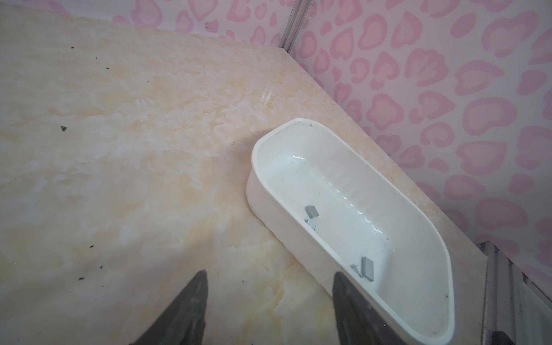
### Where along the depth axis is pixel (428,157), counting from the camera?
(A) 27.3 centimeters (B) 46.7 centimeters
B

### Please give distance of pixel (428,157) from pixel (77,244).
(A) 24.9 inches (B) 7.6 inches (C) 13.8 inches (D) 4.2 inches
A

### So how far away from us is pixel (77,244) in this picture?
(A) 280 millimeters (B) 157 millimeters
B

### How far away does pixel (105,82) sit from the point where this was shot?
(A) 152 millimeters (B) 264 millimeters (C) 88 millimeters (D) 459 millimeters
B

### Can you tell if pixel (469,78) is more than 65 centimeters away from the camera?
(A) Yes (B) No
B

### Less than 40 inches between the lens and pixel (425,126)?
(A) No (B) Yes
B

